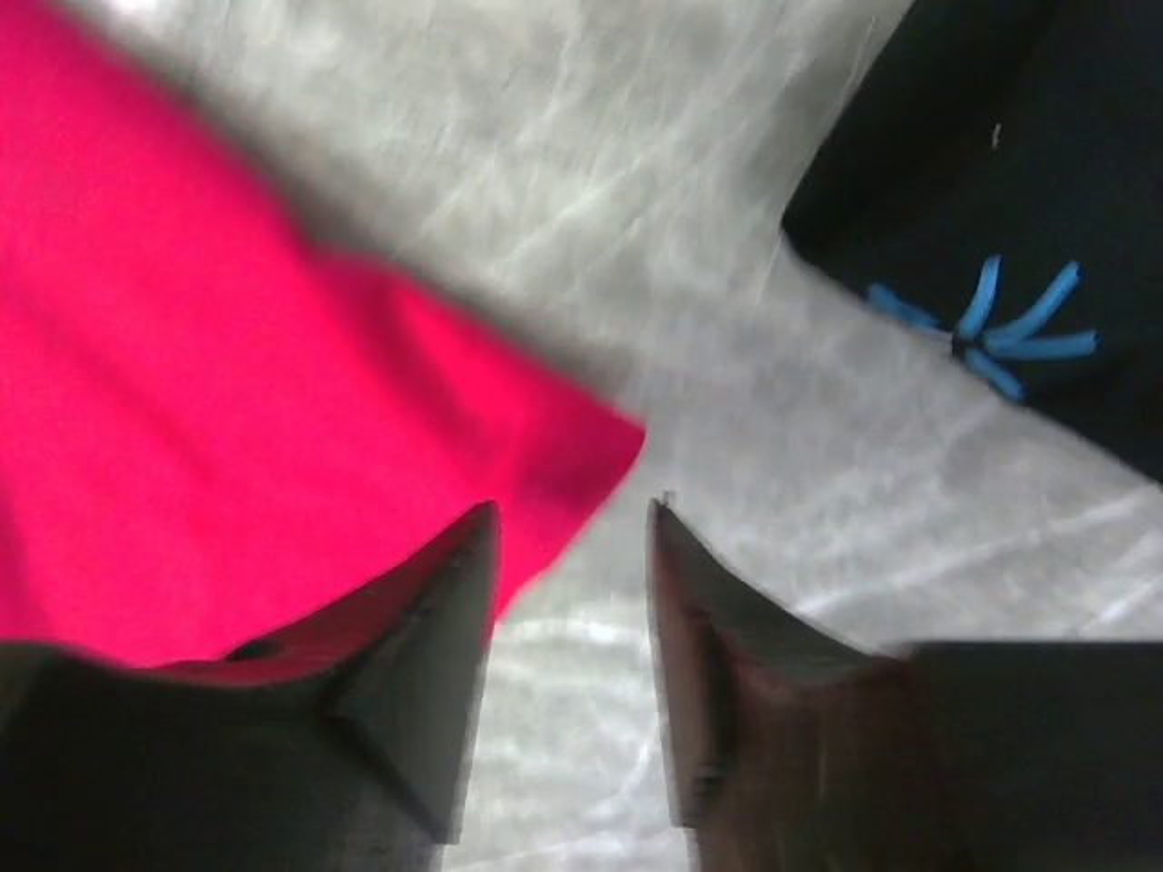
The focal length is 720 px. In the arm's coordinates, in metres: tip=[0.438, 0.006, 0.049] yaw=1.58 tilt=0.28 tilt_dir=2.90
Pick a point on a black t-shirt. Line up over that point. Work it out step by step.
Black t-shirt: at (1018, 200)
Going straight down, the gripper lands at: (567, 446)
Offset right in the picture: about 0.078 m
Offset up in the picture: about 0.064 m
Picture right, in the arm's axes = (cos(yaw), sin(yaw)) = (cos(1.58), sin(1.58)) = (-0.009, 1.000)
Picture up, in the arm's axes = (-sin(yaw), cos(yaw)) = (-1.000, -0.009)
Move = offset right * picture right + offset up * picture up = 0.078 * (-0.009, 1.000) + 0.064 * (-1.000, -0.009) = (-0.065, 0.077) m
New position = tip + move = (0.438, 0.006) + (-0.065, 0.077) = (0.373, 0.083) m
Distance to move = sqrt((-0.065)^2 + 0.077^2) = 0.101 m
Lined up before moving (within 0.02 m)? 0.101 >= 0.02, so no
